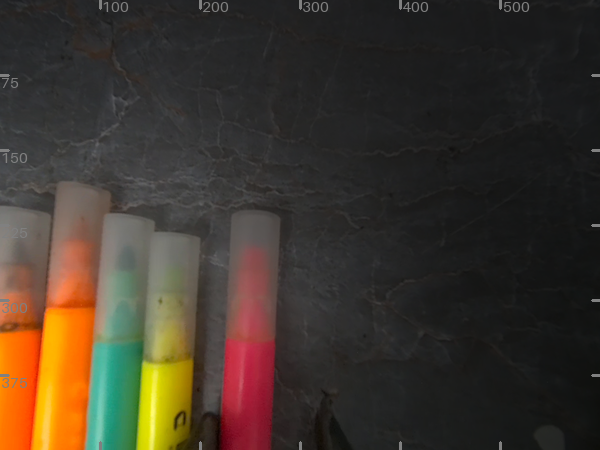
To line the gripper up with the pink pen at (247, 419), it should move 0.1in to the left and 0.4in up.
